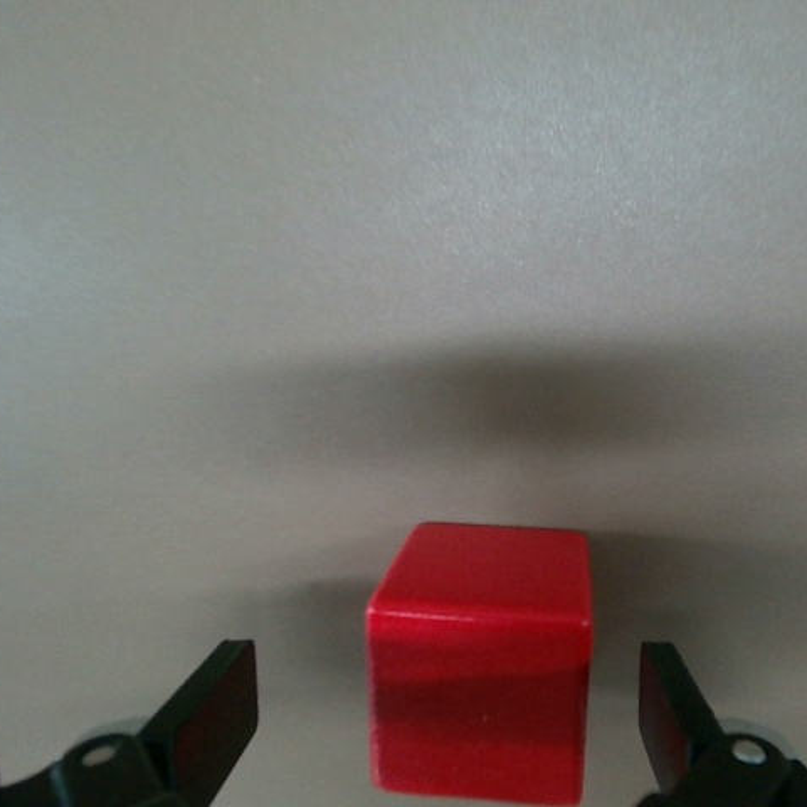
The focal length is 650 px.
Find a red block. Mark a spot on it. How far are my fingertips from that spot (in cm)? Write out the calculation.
Where the fingertips would meet: at (450, 657), depth ≈ 16.4 cm
Red block: at (479, 609), depth ≈ 14.0 cm
Forward = object depth − fingertip depth = 14.0 − 16.4 = -2.4 cm
Right of the fingertips ≈ 0.8 cm
Down from the fingertips ≈ -2.0 cm
Straight-line distance = √(forward² + right² + down²) = √((-2.4)² + 0.8² + (-2.0)²) = 3.2 cm
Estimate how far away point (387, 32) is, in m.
0.160
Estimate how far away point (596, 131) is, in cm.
16.0
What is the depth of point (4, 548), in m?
0.200
